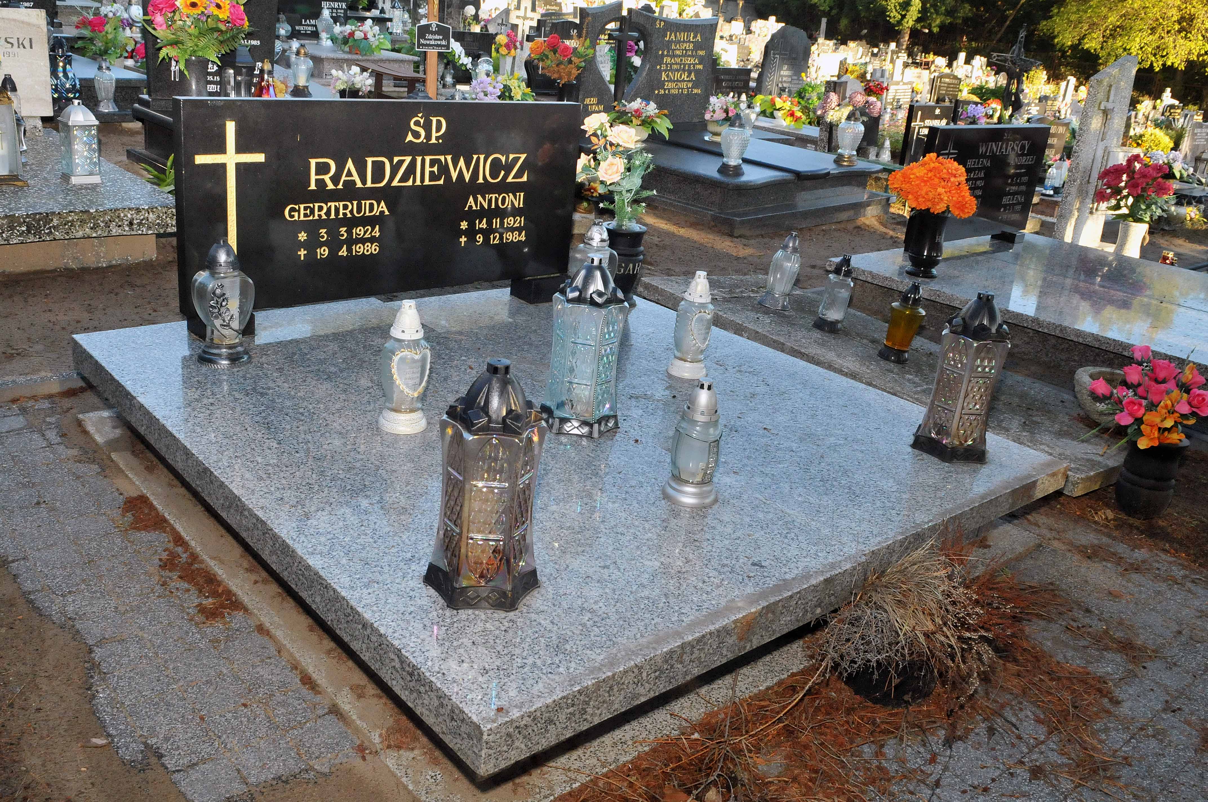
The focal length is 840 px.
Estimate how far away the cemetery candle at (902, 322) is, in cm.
257.9
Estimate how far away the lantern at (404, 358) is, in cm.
193.5
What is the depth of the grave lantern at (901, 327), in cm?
257.9
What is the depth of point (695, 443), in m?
1.625
